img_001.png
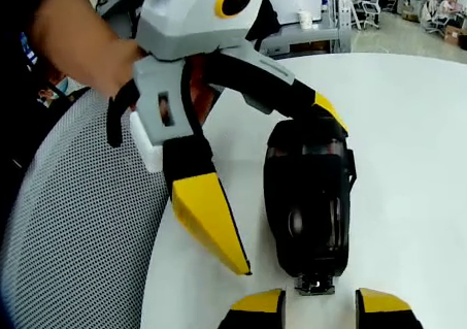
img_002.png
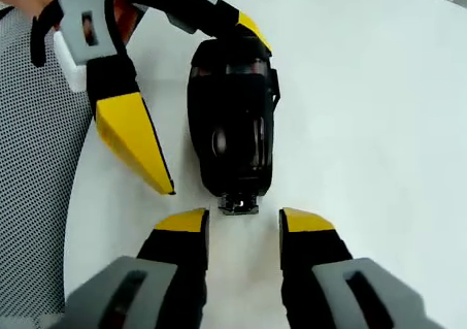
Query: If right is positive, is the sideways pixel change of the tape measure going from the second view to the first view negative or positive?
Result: Positive.
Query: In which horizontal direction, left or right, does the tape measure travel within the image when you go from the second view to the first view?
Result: Right.
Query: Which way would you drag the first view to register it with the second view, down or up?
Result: Up.
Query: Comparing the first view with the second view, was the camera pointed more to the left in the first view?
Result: Yes.
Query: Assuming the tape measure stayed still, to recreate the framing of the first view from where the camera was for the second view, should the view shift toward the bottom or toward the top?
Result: Toward the top.
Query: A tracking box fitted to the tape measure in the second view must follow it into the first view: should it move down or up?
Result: Down.
